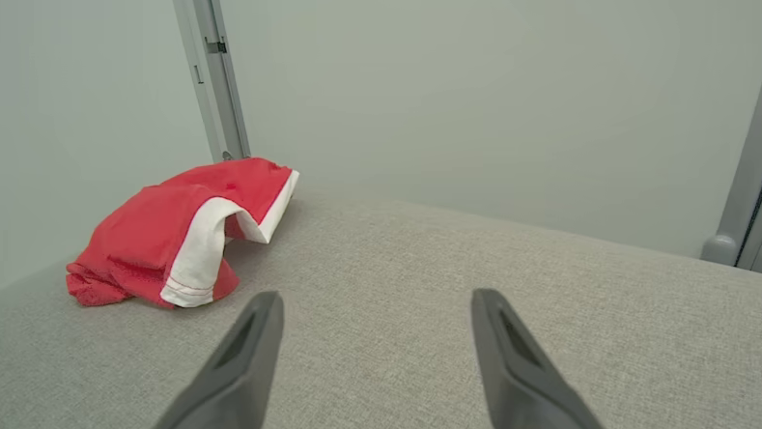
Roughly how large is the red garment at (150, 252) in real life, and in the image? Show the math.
True size ≈ 20.3 cm
Opposite edges: (67, 280), (285, 207)
Size in the image = √((285 - 67)² + (280 - 207)²) = 230 px
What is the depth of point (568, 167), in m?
0.745
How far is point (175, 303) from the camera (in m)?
0.356
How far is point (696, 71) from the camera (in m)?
0.595
